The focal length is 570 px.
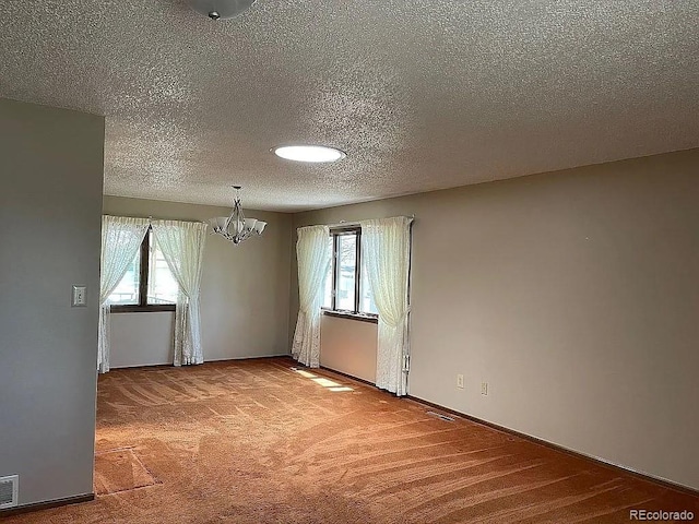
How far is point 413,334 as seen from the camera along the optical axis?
595 cm

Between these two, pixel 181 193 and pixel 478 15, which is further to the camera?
pixel 181 193

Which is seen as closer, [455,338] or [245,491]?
[245,491]

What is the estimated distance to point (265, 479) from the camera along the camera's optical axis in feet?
11.7

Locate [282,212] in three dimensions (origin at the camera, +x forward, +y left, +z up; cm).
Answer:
(827, 98, 73)

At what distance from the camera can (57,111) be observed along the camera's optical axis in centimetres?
306

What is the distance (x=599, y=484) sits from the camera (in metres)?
3.68

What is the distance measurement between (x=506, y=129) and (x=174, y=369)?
5.43 metres

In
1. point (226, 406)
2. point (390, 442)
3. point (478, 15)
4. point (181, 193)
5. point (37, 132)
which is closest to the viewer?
point (478, 15)

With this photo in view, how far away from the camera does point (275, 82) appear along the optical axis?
8.35ft

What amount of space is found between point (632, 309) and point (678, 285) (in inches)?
14.1

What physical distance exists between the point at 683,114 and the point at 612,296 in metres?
1.57

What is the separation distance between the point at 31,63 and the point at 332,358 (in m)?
5.50

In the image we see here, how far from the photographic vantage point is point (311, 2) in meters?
1.79

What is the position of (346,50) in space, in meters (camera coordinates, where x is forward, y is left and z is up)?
(2.17, 0.01, 0.81)

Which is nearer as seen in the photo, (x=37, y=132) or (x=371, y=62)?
(x=371, y=62)

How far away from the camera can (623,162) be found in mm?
4016

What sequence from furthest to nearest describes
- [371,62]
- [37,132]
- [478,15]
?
[37,132] → [371,62] → [478,15]

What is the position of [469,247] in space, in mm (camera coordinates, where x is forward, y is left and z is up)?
(5316, -1125, 139)

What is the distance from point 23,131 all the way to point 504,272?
372 cm

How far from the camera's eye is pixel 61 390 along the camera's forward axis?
3.08 metres

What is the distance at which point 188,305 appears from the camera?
292 inches

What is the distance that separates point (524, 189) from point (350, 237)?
9.39 ft
